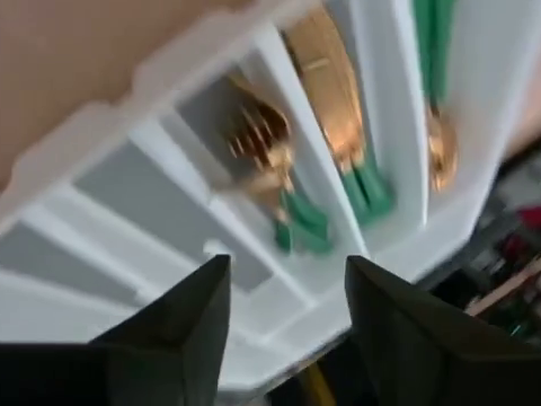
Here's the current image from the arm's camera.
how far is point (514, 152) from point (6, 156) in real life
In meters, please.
Estimated: 0.502 meters.
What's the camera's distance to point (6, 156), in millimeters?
I'd say 143 millimeters.
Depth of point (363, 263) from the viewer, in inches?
Depth: 3.9 inches.
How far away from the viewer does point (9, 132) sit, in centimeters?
Its depth is about 13.8 centimeters.
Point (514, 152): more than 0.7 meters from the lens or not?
no
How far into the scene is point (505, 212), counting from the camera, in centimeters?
Point (505, 212) sits about 257.2 centimeters away.
